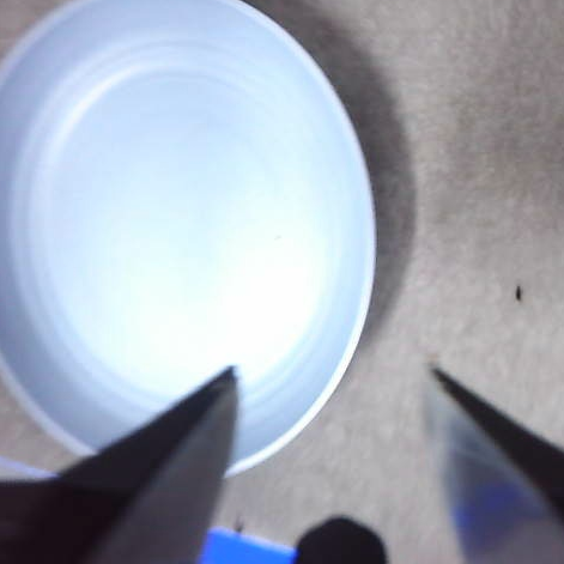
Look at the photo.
How far forward is the light blue plate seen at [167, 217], measured from the fingertips along where the gripper points?
[a] 0.202m
[b] 0.134m
b
Could you tell me the side and height adjustment to line the gripper up with the light blue plate?
[a] left 0.075m; up 0.008m
[b] right 0.075m; up 0.008m
a
